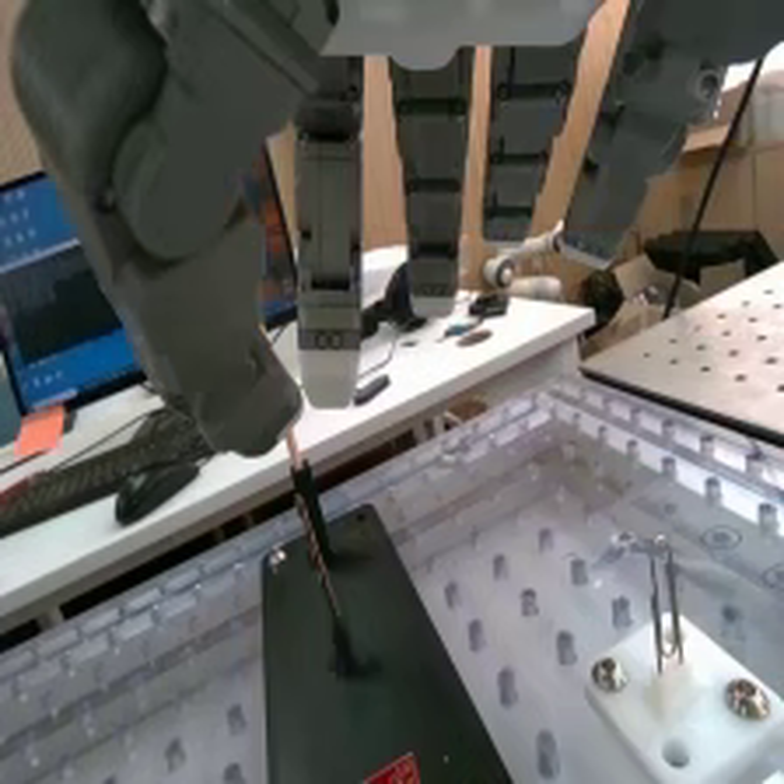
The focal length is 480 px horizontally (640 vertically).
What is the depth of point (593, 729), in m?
0.146
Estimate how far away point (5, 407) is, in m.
2.053
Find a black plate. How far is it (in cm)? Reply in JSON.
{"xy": [390, 638], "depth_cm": 19.1}
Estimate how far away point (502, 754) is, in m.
0.150
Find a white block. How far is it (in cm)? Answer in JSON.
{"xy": [680, 708], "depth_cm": 13.5}
